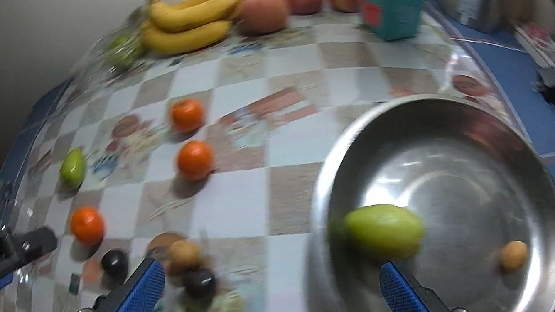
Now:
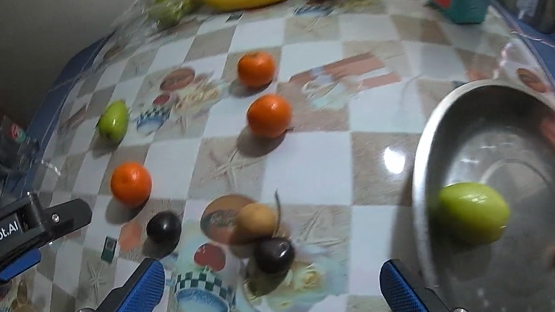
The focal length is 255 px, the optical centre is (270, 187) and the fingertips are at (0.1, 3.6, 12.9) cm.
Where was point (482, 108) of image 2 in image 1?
[401, 125]
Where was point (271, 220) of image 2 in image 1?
[194, 254]
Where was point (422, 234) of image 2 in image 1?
[322, 260]
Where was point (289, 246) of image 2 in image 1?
[211, 275]
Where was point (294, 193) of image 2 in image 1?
[218, 229]
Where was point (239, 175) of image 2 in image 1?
[174, 214]
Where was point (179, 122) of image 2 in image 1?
[126, 167]
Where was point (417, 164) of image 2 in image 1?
[318, 194]
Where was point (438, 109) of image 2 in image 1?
[346, 135]
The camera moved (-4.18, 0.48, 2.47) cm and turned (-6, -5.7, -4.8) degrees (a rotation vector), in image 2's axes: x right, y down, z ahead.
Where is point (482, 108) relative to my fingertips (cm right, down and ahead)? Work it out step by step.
Match in image 1: (401, 125)
Lens distortion: too large to triangulate
Depth ≈ 15.1 cm
Right of the camera ≈ 17.9 cm
Down from the camera ≈ -6.7 cm
From the fingertips = (right, down, depth) - fingertips = (17.9, -6.7, 15.1) - (0.1, 3.6, 12.9) = (17.8, -10.3, 2.2) cm
Would the fingertips close on that exact spot? no
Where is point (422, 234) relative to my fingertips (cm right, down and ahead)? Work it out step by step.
Match in image 1: (322, 260)
Lens distortion: too large to triangulate
Depth ≈ 12.2 cm
Right of the camera ≈ 8.5 cm
Down from the camera ≈ 2.6 cm
From the fingertips = (right, down, depth) - fingertips = (8.5, 2.6, 12.2) - (0.1, 3.6, 12.9) = (8.4, -1.0, -0.7) cm
Would the fingertips close on that exact spot? no
